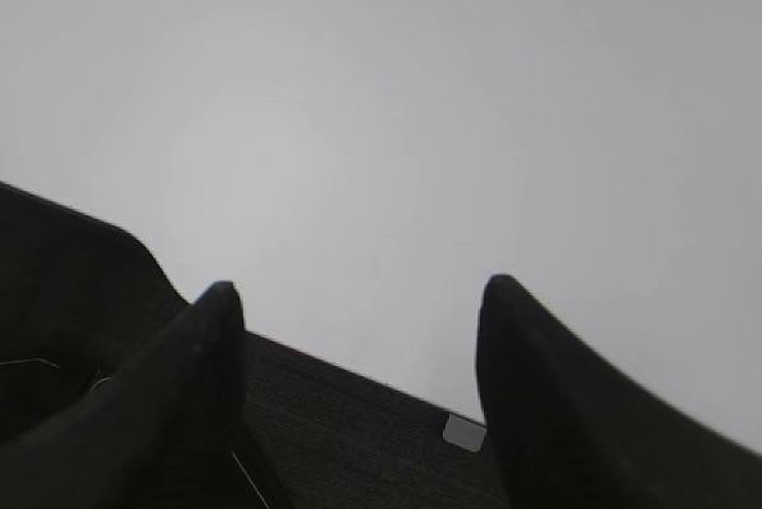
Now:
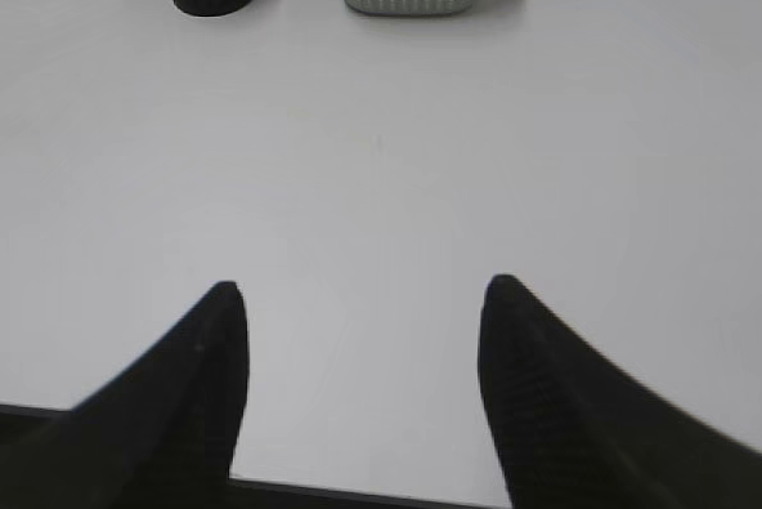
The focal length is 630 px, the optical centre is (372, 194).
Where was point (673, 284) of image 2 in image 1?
[736, 243]
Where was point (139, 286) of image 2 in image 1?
[150, 83]
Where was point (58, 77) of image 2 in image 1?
out of view
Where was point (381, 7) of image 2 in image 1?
out of view
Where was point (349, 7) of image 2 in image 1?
out of view
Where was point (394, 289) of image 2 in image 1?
[427, 165]
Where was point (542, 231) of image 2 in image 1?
[612, 143]
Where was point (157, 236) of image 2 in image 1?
[179, 29]
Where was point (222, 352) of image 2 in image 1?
on the gripper
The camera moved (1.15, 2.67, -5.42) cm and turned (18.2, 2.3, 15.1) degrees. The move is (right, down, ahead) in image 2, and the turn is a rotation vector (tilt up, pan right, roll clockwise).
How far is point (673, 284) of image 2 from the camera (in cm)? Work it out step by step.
In image 1: (736, 243)
Lens distortion: small
Corrected for the turn = (736, 243) rotated by (-18.2, -2.3, -15.1) degrees = (748, 350)
Shift in x = 748 − 673 = 75 px
Pixels from centre = 748 − 372 = 376 px
Depth = (focal length × move right − pixels from centre × move ahead) ÷ shift = (630 × 1.15 − 376 × (-5.42)) ÷ 75 = (724.5 − (-2037.92)) ÷ 75 = 2762.42 ÷ 75 = 36.8 cm
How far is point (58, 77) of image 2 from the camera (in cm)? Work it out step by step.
In image 1: out of view, so can't triangulate
Depth ≈ 50.9 cm
